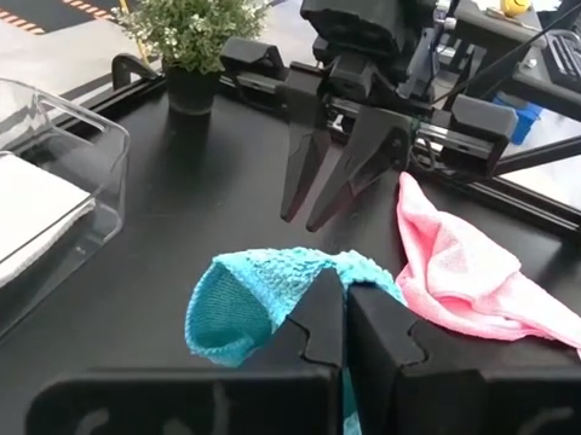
- Between the spot at (429, 406) and the spot at (539, 192), what's the distance, in inches? Round it.
= 28
- Between the spot at (567, 412) and the spot at (3, 22), how far is it, in inches? Round it.
= 126
- Check which of the spot at (564, 358) and the spot at (429, 172) is farther from the camera.
= spot at (429, 172)
- What is the depth value of the spot at (131, 299), in inches? Round it.
= 14
